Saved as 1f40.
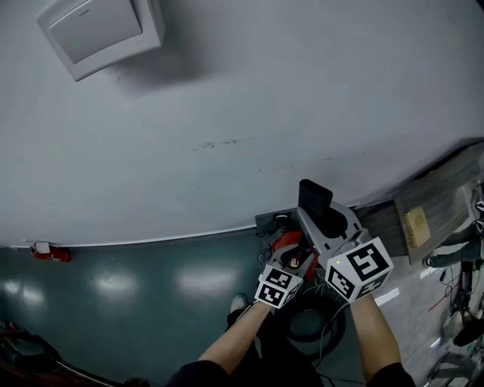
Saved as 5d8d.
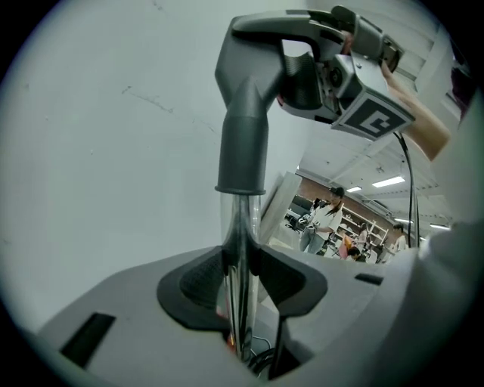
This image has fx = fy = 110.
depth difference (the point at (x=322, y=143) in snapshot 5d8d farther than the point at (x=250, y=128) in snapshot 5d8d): 247.1 centimetres
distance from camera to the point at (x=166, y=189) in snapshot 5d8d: 21.8 centimetres
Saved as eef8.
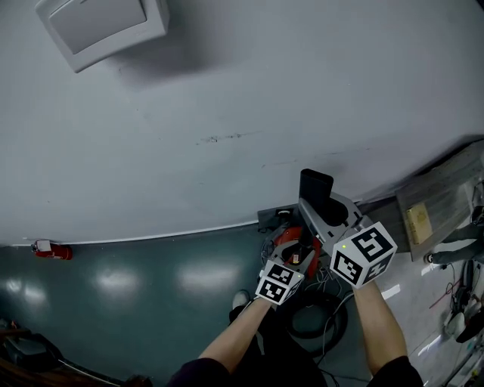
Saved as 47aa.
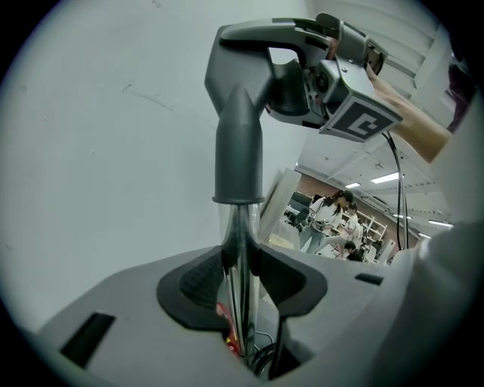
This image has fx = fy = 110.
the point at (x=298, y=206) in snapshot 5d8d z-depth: 322.7 centimetres
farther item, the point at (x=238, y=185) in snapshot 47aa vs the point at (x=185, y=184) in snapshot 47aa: The point at (x=185, y=184) in snapshot 47aa
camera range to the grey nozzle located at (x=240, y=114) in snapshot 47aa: 7.9 centimetres
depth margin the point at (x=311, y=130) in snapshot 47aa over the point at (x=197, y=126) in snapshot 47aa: 224.8 centimetres
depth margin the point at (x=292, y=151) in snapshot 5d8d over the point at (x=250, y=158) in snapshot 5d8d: 84.8 centimetres
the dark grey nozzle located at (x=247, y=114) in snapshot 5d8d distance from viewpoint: 8.2 centimetres
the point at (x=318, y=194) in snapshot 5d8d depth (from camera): 504.5 centimetres
